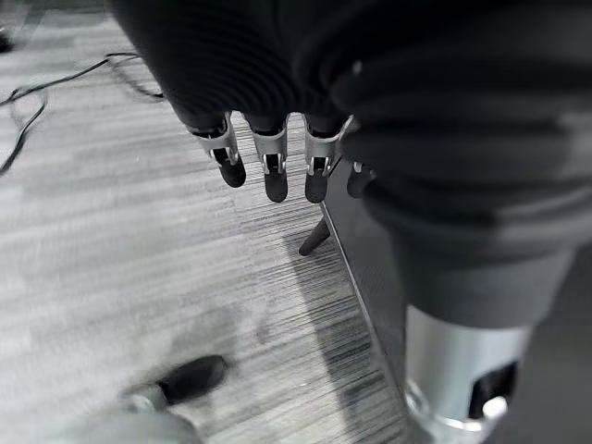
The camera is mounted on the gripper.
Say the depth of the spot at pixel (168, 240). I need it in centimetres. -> 58.4 centimetres.
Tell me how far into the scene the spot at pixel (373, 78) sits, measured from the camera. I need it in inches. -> 2.1 inches.
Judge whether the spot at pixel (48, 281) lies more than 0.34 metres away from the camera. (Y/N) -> Y.
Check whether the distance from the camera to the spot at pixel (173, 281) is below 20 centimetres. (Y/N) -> N.
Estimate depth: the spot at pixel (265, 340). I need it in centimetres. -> 57.4 centimetres.
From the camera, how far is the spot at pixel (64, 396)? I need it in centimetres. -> 47.4 centimetres.
